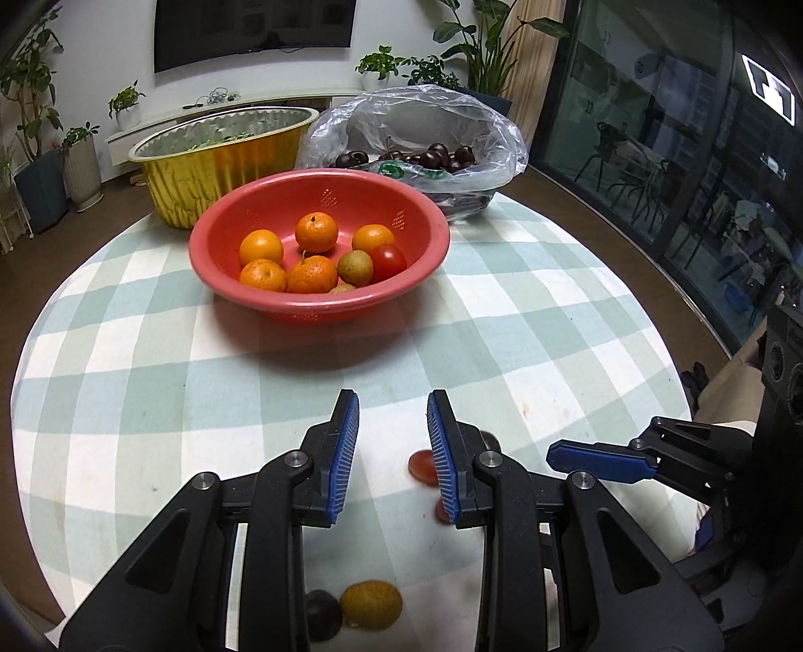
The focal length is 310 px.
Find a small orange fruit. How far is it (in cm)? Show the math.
Pixel: (316, 229)
Edges: (295, 232), (338, 232)
Span in the image = 338 − 295 = 43 px
True span ≈ 3.8 cm
Depth = focal length × true span / span in the image = 310 × 3.8 / 43 = 27.4 cm
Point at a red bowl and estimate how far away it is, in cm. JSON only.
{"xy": [355, 197], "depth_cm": 28.6}
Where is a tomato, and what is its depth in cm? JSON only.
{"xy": [389, 259], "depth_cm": 23.2}
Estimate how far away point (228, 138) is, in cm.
36.9
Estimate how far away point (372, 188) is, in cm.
27.7
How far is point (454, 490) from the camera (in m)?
0.072
